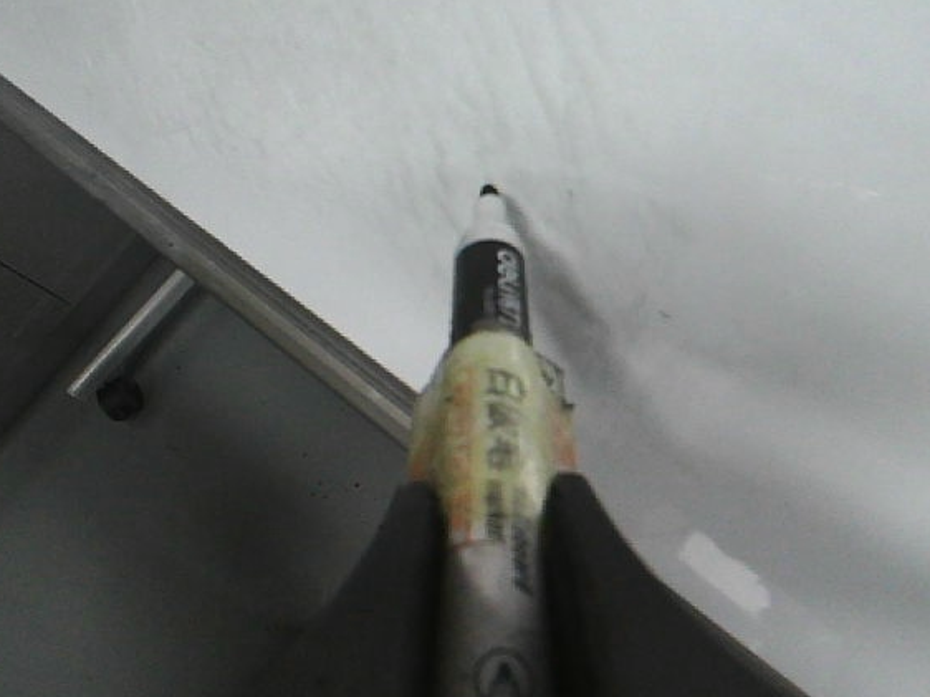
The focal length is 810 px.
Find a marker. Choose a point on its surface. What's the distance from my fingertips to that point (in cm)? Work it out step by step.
Where the fingertips would meet: at (491, 542), depth ≈ 11.7 cm
Marker: at (492, 429), depth ≈ 11.7 cm
Ahead = object depth − fingertip depth = 11.7 − 11.7 = 0.0 cm
Right of the fingertips ≈ 0.0 cm
Down from the fingertips ≈ -1.6 cm
Total distance = √(ahead² + right² + down²) = √(0.0² + 0.0² + (-1.6)²) = 1.6 cm
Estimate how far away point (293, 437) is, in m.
1.221
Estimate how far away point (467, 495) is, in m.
0.108
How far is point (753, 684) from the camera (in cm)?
6.7
